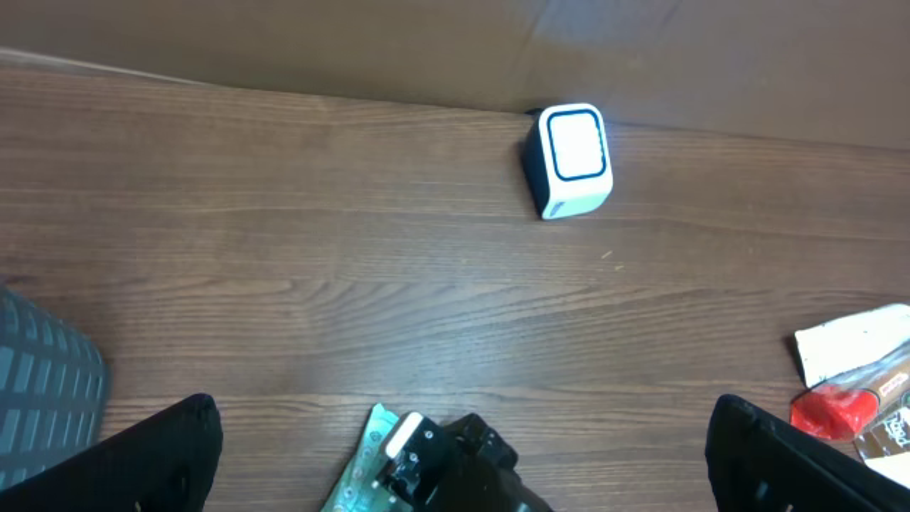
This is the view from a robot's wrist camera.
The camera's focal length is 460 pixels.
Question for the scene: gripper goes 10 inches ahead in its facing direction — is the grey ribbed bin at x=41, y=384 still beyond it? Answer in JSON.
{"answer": false}
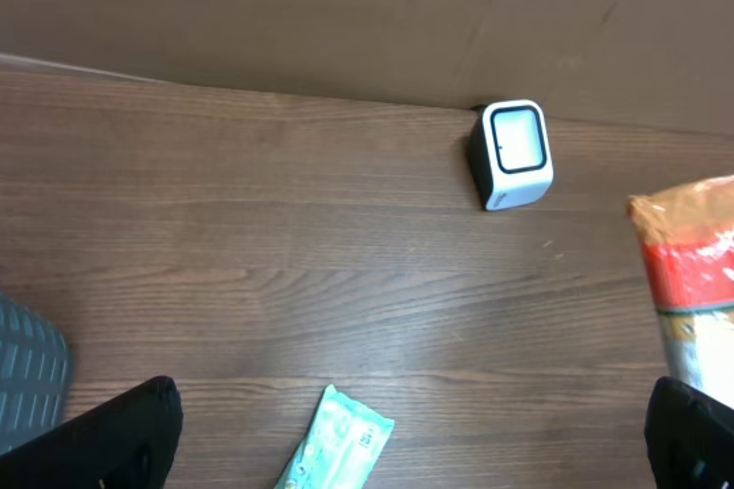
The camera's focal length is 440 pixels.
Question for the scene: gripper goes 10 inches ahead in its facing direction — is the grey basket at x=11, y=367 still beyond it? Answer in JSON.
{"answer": false}
